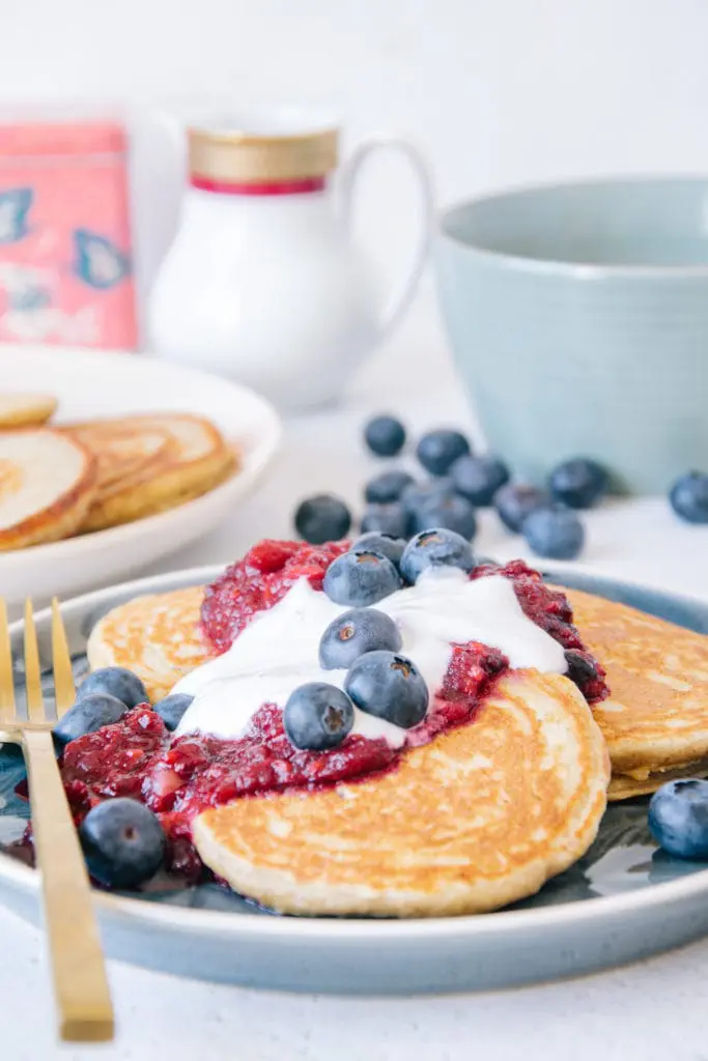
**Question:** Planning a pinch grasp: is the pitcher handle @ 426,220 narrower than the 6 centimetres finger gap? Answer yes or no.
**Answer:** Yes

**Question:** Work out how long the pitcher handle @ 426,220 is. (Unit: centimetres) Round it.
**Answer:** About 7 centimetres

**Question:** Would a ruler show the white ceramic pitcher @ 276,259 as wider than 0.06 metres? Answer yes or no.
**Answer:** Yes

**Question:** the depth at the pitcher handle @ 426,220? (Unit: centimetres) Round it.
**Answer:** About 79 centimetres

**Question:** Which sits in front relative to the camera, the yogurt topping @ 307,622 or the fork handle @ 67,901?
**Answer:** The fork handle

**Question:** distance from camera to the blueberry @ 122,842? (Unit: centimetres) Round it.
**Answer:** About 39 centimetres

